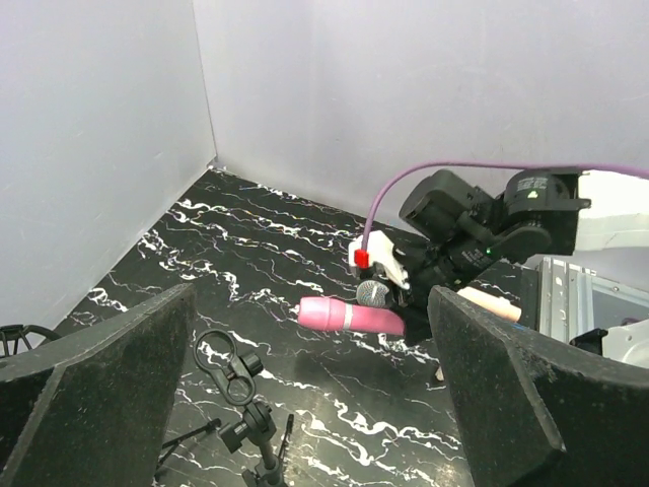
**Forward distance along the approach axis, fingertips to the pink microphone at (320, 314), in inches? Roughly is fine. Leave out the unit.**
7

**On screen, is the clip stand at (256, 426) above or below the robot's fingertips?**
Below.

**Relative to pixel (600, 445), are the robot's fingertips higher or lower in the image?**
Higher.

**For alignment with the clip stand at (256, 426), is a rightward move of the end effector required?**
No.

